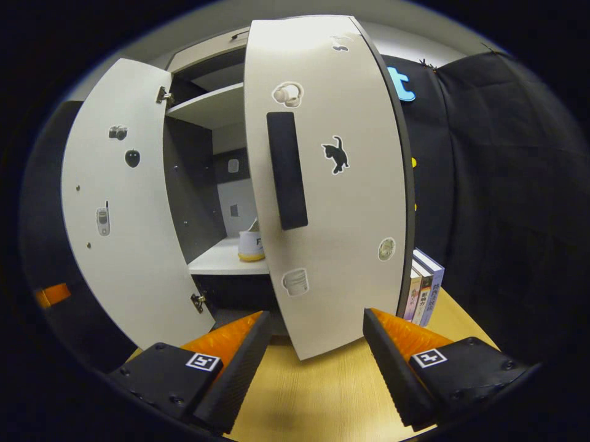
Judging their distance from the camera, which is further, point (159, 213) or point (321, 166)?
point (159, 213)

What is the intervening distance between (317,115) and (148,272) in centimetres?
41.9

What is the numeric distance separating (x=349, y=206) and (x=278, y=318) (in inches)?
15.38

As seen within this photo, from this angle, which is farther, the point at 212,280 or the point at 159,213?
the point at 212,280

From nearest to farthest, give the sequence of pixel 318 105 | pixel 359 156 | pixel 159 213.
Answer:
pixel 318 105
pixel 359 156
pixel 159 213

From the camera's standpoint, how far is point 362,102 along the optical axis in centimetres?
25.0

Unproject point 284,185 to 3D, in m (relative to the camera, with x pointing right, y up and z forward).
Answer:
(-0.013, 0.049, 0.235)

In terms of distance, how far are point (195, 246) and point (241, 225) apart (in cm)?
21.4

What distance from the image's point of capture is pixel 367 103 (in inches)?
9.95

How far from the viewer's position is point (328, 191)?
261mm

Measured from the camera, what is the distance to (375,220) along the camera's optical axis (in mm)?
295

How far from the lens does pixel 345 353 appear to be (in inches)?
16.19

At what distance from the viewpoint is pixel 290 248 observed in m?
0.26

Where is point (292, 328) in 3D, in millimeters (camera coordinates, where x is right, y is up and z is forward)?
(-8, -204, 283)

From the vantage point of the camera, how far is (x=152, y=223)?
323 millimetres

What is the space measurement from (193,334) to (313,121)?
53.7 cm

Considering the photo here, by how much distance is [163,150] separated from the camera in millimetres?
359

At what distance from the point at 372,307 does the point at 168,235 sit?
0.47 meters

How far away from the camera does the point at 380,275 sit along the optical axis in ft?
1.05

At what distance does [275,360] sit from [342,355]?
19.2 centimetres

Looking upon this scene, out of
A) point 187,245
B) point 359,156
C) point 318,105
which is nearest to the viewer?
point 318,105

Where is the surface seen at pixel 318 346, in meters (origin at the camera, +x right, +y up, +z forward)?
(0.041, -0.285, 0.314)

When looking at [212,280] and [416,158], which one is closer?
[212,280]
